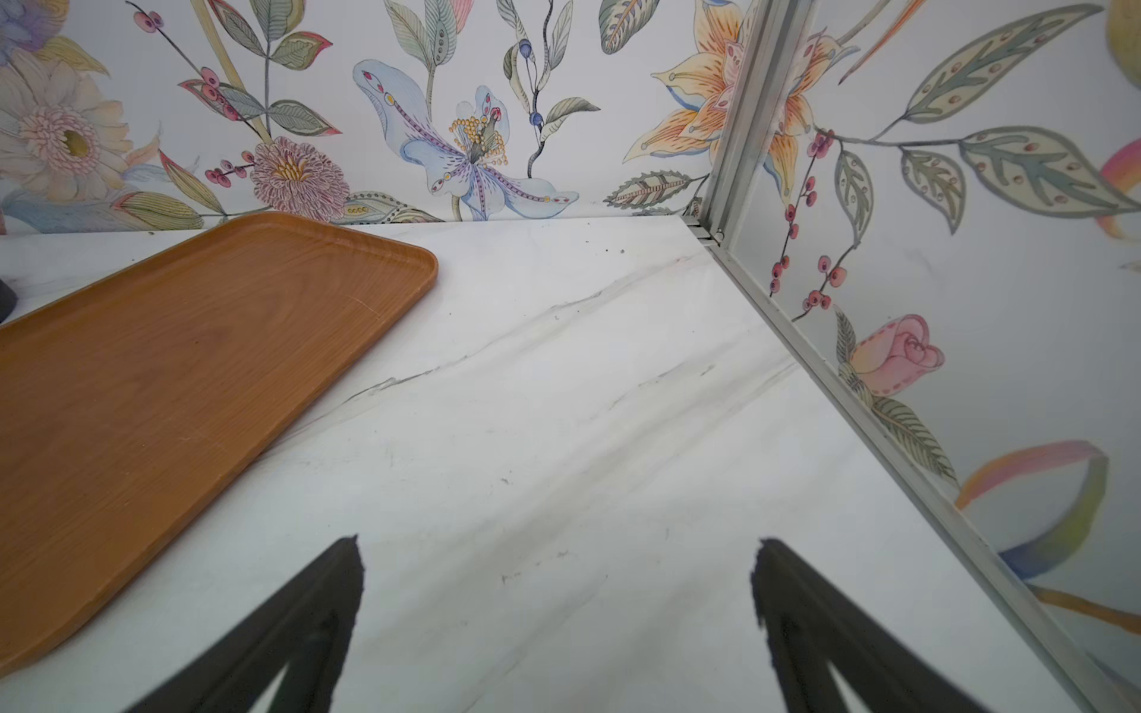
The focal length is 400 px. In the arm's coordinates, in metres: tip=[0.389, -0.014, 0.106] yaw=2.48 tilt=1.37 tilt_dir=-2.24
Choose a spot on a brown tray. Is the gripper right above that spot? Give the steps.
Brown tray: pixel (160, 372)
Where the gripper would land: (549, 688)
Error right in the picture ≈ -0.253 m
Error up in the picture ≈ 0.145 m
Picture right, in the arm's axes = (cos(yaw), sin(yaw)) = (cos(2.48), sin(2.48)) = (-0.789, 0.614)
Picture up, in the arm's axes = (-sin(yaw), cos(yaw)) = (-0.614, -0.789)
Move = error right * picture right + error up * picture up = -0.253 * (-0.789, 0.614) + 0.145 * (-0.614, -0.789) = (0.111, -0.270) m
New position = tip + move = (0.389, -0.014) + (0.111, -0.270) = (0.500, -0.284) m
Length of the move = sqrt(0.111^2 + (-0.270)^2) = 0.292 m
Lined up (within 0.02 m)? 0.292 >= 0.02, so no
